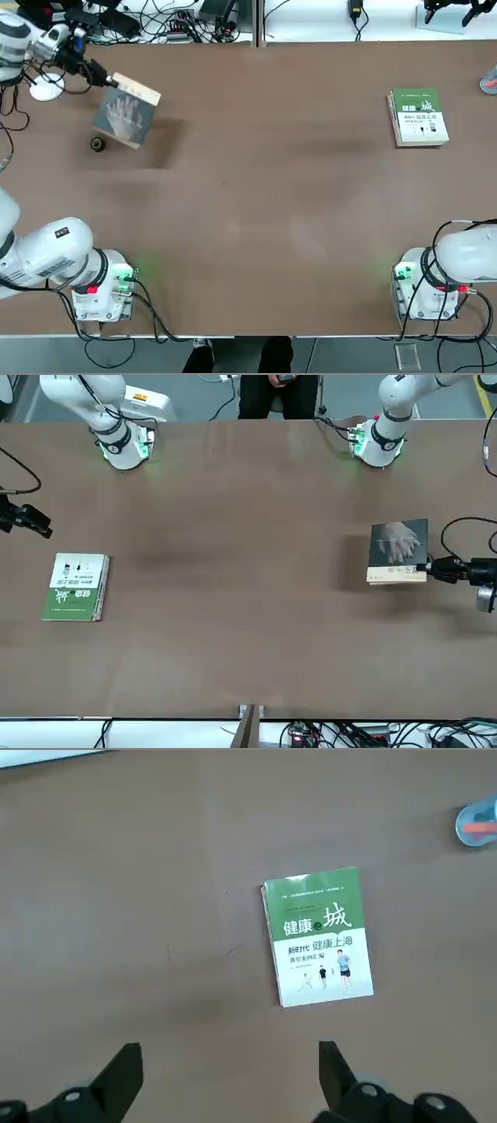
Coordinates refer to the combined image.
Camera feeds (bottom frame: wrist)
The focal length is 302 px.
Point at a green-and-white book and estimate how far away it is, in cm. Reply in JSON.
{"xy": [318, 936], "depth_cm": 55.9}
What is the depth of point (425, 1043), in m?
0.616
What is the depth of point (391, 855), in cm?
59.2
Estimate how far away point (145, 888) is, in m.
0.594
